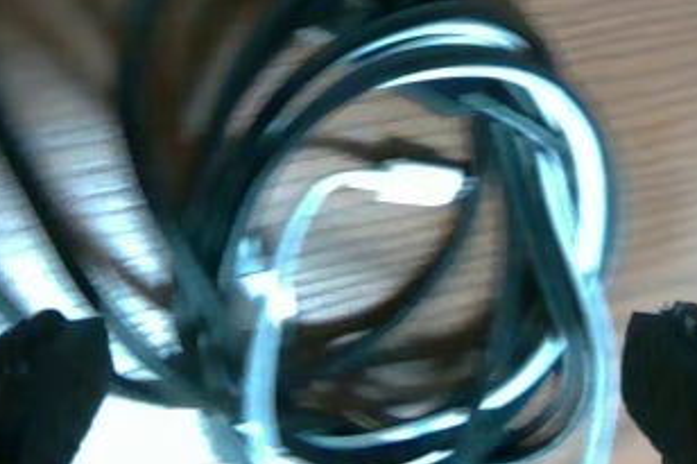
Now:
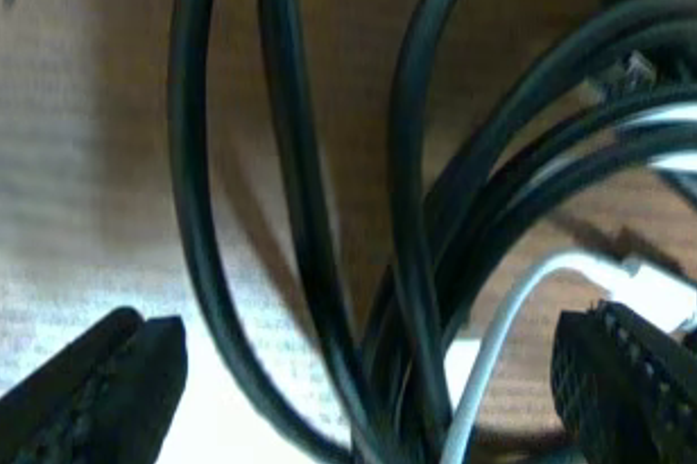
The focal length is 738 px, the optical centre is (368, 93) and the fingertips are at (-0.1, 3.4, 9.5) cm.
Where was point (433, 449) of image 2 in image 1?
[238, 364]
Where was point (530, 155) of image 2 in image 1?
[275, 102]
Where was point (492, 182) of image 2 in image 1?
[247, 133]
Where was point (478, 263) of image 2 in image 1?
[247, 205]
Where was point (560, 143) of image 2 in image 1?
[297, 87]
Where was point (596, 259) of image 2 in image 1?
[361, 169]
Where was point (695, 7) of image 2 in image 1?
out of view
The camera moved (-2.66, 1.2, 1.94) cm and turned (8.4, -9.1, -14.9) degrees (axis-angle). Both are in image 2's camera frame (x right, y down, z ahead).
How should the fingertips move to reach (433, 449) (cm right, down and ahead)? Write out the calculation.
In image 1: (238, 364)
Lens distortion: small
With the camera's turn undone = (238, 364) rotated by (-8.4, 9.1, 14.9) degrees = (269, 455)
Parallax in x = 269 − 433 = -164 px
Pixels from centre = 269 − 368 = -99 px
Depth = (focal length × move right − pixels from centre × move ahead) ÷ parallax = (738 × (-2.66) − (-99) × 1.94) ÷ (-164) = (-1963.08 − (-192.06)) ÷ (-164) = -1771.02 ÷ (-164) = 10.8 cm
Right of the camera = (x − centre x) × depth ÷ focal length = (433 − 368) × 10.8 ÷ 738 = 1.0 cm
Down from the camera = (y − centre y) × depth ÷ focal length = (449 − 93) × 10.8 ÷ 738 = 5.2 cm
Offset = (right, down, depth) − fingertips = (1.0, 5.2, 10.8) − (-0.1, 3.4, 9.5) = (1.1, 1.8, 1.3) cm
If I closed now, would that point be between the fingertips? no
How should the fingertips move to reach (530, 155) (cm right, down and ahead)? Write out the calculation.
In image 1: (275, 102)
Lens distortion: small
With the camera's turn undone = (275, 102) rotated by (-8.4, 9.1, 14.9) degrees = (378, 200)
Parallax in x = 378 − 530 = -152 px
Pixels from centre = 378 − 368 = 10 px
Depth = (focal length × move right − pixels from centre × move ahead) ÷ parallax = (738 × (-2.66) − 10 × 1.94) ÷ (-152) = (-1963.08 − 19.4) ÷ (-152) = -1982.48 ÷ (-152) = 13.0 cm
Right of the camera = (x − centre x) × depth ÷ focal length = (530 − 368) × 13.0 ÷ 738 = 2.9 cm
Down from the camera = (y − centre y) × depth ÷ focal length = (155 − 93) × 13.0 ÷ 738 = 1.1 cm
Offset = (right, down, depth) − fingertips = (2.9, 1.1, 13.0) − (-0.1, 3.4, 9.5) = (3.0, -2.3, 3.5) cm
If I closed now, would that point be between the fingertips? no
